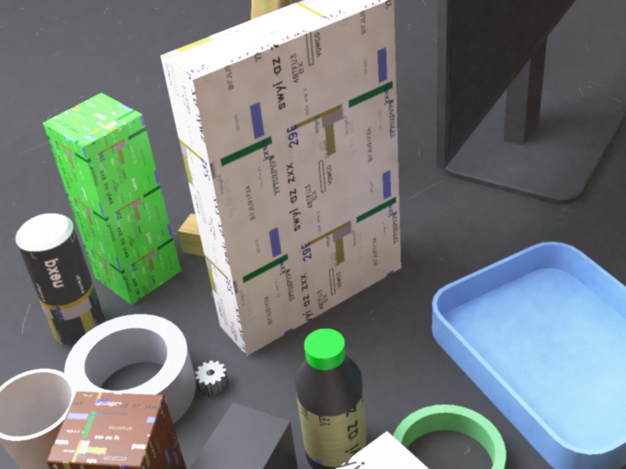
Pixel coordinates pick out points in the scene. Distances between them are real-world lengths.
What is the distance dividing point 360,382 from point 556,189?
0.417 m

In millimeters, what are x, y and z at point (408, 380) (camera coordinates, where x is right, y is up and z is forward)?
(87, -134, 784)

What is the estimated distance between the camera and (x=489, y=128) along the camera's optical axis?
1.072 meters

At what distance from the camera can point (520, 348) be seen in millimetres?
799

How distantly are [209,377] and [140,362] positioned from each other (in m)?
0.087

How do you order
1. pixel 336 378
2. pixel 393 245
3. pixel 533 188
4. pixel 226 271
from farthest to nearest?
pixel 533 188
pixel 393 245
pixel 226 271
pixel 336 378

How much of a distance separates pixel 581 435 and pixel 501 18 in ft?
1.263

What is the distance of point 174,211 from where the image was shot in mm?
1011

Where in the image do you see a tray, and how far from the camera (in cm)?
[558, 355], 78.9 cm

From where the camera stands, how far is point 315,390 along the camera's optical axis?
2.138ft

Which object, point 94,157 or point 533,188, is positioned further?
point 533,188

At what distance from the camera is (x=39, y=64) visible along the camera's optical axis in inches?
52.47

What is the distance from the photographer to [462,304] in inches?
33.41

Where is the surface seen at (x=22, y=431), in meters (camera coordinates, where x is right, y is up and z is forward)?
(-0.246, -0.167, 0.722)

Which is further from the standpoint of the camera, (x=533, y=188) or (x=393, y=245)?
(x=533, y=188)

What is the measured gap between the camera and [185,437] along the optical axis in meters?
0.756

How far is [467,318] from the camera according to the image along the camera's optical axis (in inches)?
32.81

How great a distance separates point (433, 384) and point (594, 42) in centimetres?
68.3

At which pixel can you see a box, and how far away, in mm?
(117, 446), 596 mm

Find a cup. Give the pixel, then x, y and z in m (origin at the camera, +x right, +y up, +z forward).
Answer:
[31,415], at (-0.240, -0.154, 0.725)
